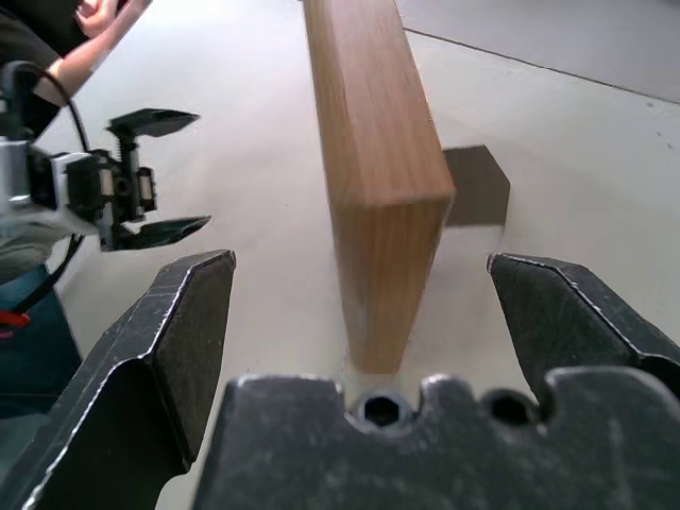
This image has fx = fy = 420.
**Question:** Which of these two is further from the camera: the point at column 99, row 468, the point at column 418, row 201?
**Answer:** Of the point at column 99, row 468 and the point at column 418, row 201, the camera is farther from the point at column 418, row 201.

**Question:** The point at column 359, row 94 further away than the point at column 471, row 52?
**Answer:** no

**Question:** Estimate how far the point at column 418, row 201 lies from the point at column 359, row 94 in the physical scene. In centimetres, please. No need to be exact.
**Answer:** Taking depth into account, the point at column 359, row 94 and the point at column 418, row 201 are 3 centimetres apart.

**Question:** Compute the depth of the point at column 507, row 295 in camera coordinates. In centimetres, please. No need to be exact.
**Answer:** Seen from the camera, the point at column 507, row 295 lies at a depth of 9 centimetres.

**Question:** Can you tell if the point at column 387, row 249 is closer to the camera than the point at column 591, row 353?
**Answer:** no

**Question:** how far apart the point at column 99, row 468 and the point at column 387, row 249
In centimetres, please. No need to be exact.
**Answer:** Measured point to point, the point at column 99, row 468 and the point at column 387, row 249 are 8 centimetres apart.

